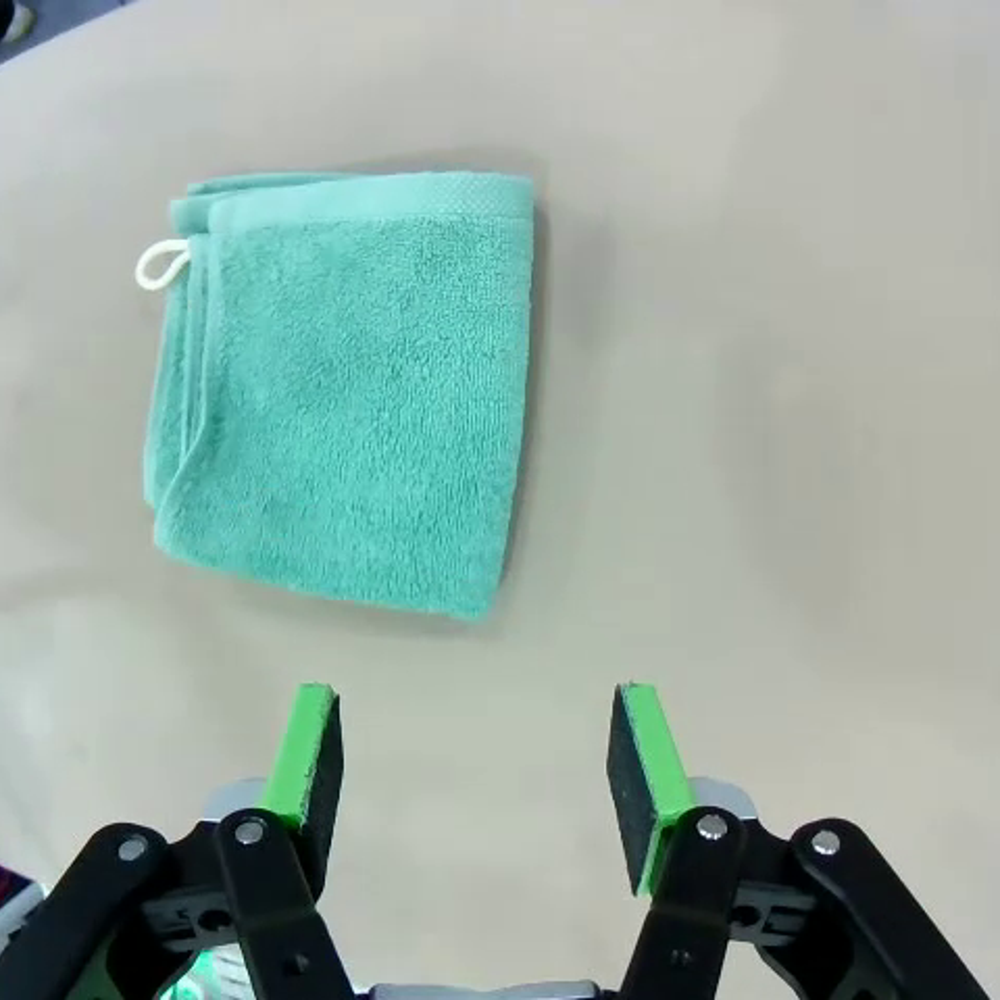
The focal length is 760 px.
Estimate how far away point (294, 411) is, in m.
0.333
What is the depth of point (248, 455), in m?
0.338
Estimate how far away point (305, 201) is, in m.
0.300
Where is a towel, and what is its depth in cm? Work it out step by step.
Pixel: (353, 417)
Opposite edges: (319, 594), (339, 174)
Size in pixels = √((339 − 319)² + (594 − 174)²) = 420 px
True size ≈ 18.2 cm
Depth = focal length × true size / size in pixels = 760 × 18.2 / 420 = 32.9 cm
